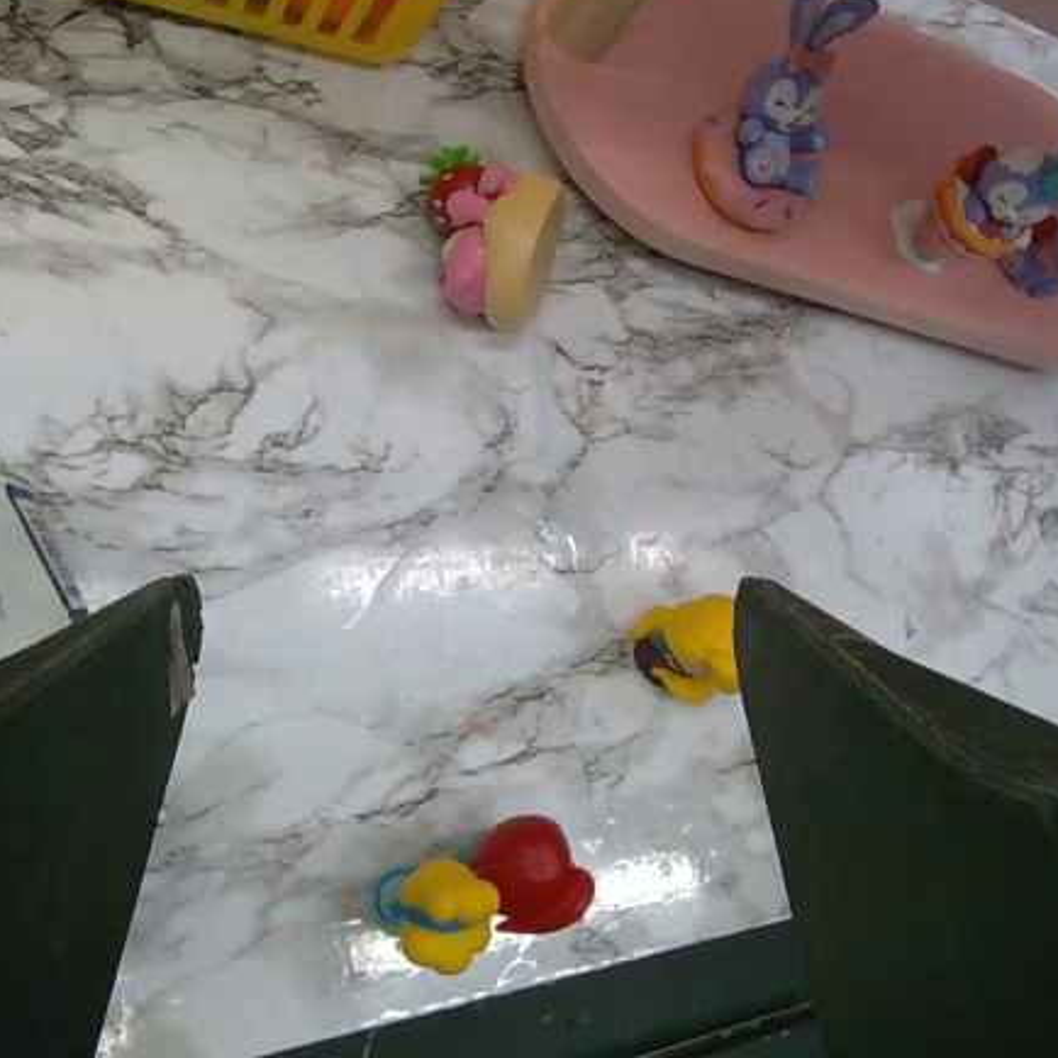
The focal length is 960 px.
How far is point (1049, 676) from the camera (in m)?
0.474
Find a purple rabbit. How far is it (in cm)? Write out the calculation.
Position in the image: (781, 137)
Opposite edges: (762, 186), (826, 5)
Span in pixels = sqrt((826 - 762)^2 + (186 - 5)^2) = 192 px
True span: about 7.7 cm
Depth = focal length * true span / span in pixels = 960 * 7.7 / 192 = 38.5 cm
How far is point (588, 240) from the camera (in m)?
0.430
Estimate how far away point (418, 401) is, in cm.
37.7
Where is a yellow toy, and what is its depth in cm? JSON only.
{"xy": [683, 644], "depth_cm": 34.8}
